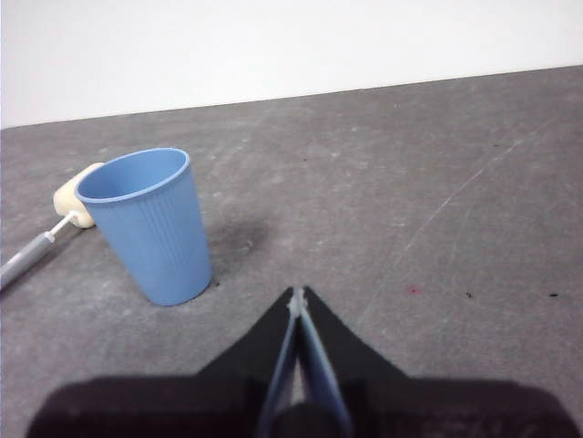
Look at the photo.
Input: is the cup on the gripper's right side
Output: nope
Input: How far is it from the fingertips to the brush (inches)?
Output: From the end effector fingertips to the brush it is 15.0 inches.
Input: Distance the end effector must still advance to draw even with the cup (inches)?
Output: Along the tool axis, the cup sits beyond the tool tip by 5.6 inches.
